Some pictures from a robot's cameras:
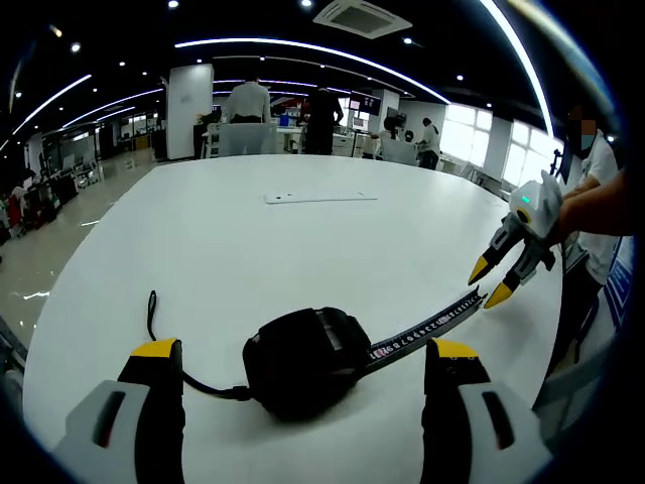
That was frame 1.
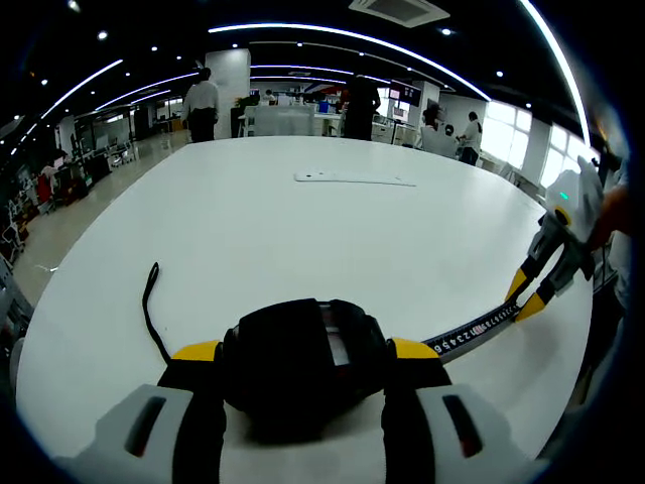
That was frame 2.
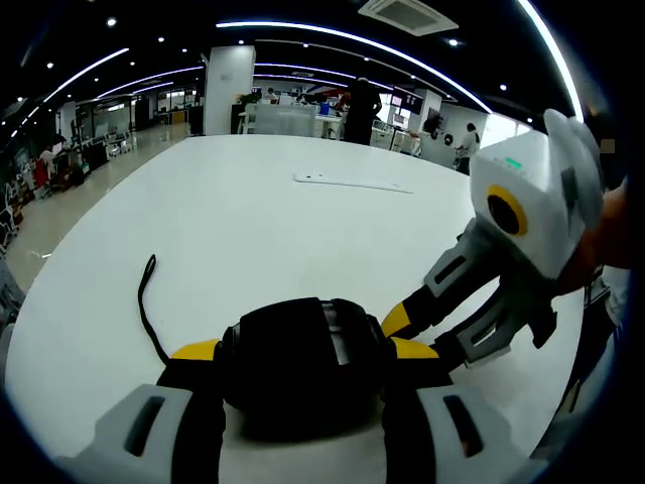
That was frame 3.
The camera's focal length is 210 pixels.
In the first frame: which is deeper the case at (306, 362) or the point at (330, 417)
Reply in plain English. The point at (330, 417), it's more distant.
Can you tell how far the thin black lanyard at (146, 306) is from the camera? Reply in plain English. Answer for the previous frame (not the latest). 150mm or so.
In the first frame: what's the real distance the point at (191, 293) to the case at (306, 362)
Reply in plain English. ~183mm
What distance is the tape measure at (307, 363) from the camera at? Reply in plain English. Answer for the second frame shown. Its depth is about 66mm.
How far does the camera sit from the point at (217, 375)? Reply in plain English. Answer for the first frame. Roughly 145mm from the viewpoint.
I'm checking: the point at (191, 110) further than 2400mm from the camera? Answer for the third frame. Yes.
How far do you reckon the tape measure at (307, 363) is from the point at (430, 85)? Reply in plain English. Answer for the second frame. roughly 7989mm
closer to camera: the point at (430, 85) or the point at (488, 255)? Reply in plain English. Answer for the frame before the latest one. Looks like the point at (488, 255).
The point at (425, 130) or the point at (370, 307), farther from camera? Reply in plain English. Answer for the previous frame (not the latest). That's the point at (425, 130).
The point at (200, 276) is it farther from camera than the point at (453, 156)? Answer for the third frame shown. No.
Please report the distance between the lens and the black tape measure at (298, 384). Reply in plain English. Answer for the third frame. 65mm or so.
